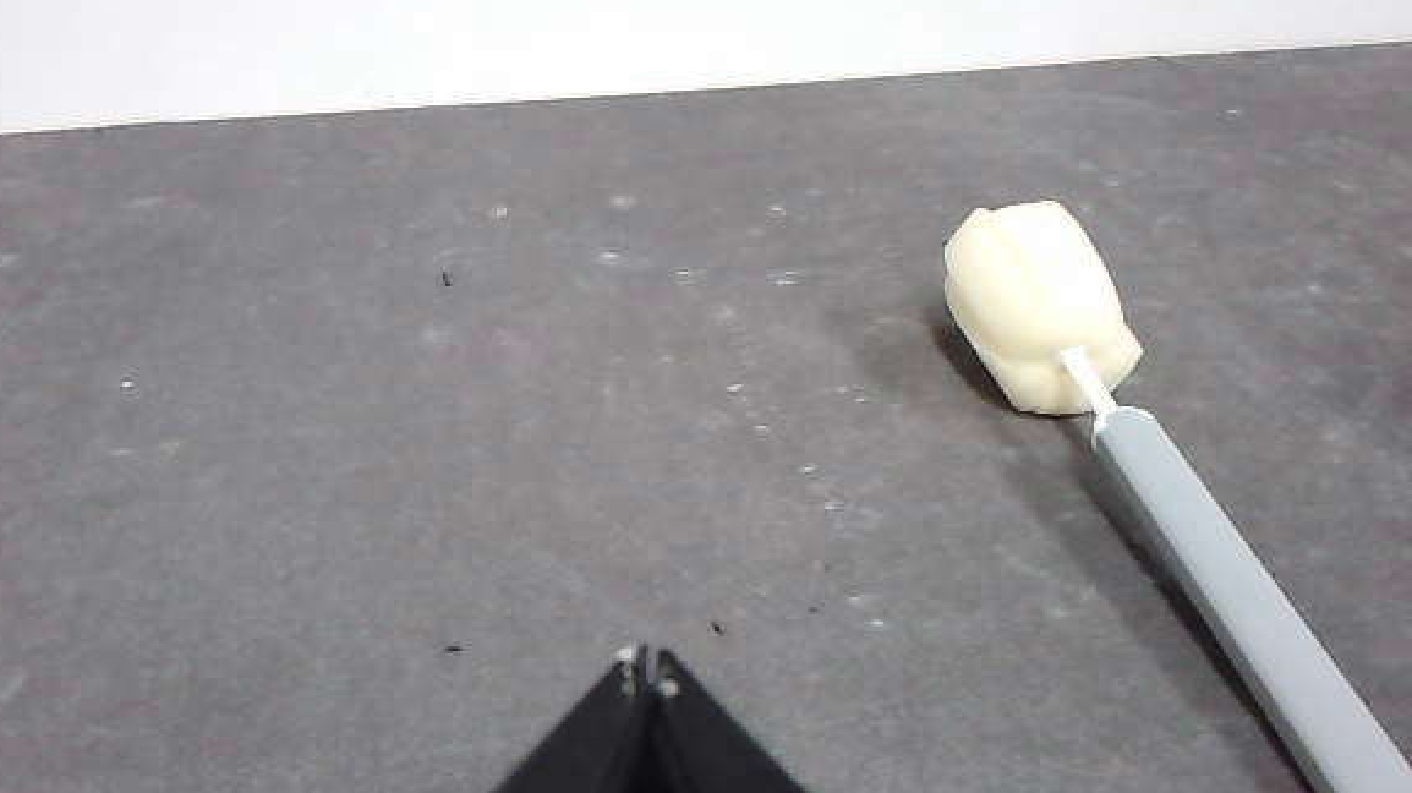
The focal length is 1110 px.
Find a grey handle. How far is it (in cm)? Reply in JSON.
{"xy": [1354, 767], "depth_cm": 24.8}
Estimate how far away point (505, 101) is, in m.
0.733
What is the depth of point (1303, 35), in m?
0.792
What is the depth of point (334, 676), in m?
0.292
